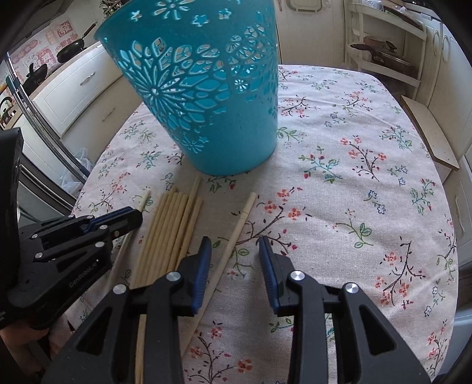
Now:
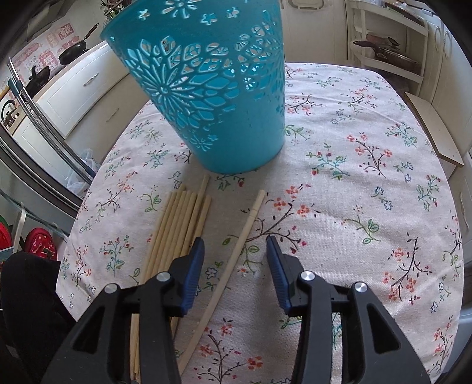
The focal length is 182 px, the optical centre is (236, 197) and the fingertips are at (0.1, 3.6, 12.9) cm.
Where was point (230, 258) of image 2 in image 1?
[220, 260]
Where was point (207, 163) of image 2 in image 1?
[199, 165]
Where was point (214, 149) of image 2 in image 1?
[205, 151]
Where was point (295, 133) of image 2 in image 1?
[288, 135]
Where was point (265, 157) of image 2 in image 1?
[257, 159]
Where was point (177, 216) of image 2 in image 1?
[168, 218]
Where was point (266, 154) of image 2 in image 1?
[258, 156]
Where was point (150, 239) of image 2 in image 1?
[141, 240]
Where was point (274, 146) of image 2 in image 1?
[266, 149]
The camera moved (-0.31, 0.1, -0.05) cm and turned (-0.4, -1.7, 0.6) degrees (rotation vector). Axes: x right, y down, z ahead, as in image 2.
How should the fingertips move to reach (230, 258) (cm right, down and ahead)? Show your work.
In image 1: (220, 260)
Lens distortion: small
Without the rotation = (220, 260) rotated by (0.4, 1.7, -0.6) degrees = (226, 259)
Disparity in x = 226 − 230 = -4 px, too small to triangulate
Estimated depth ≈ 12.9 cm
Right of the camera ≈ -0.4 cm
Down from the camera ≈ 4.5 cm
Offset = (right, down, depth) − fingertips = (-0.4, 4.5, 12.9) − (0.1, 3.6, 12.9) = (-0.5, 0.9, 0.0) cm
Is that point where the fingertips would close? yes
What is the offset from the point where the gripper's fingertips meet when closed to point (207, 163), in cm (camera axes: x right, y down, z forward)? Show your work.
In image 1: (199, 165)
Lens distortion: small
Without the rotation = (199, 165) rotated by (0.4, 1.7, -0.6) degrees = (204, 164)
Disparity in x = 204 − 207 = -3 px, too small to triangulate
Estimated depth ≈ 16.5 cm
Right of the camera = (x − centre x) × depth / focal length = (207 − 236) × 16.5 / 182 = -2.6 cm
Down from the camera = (y − centre y) × depth / focal length = (163 − 197) × 16.5 / 182 = -3.1 cm
Offset = (right, down, depth) − fingertips = (-2.6, -3.1, 16.5) − (0.1, 3.6, 12.9) = (-2.7, -6.7, 3.6) cm
Is that point where the fingertips would close? no
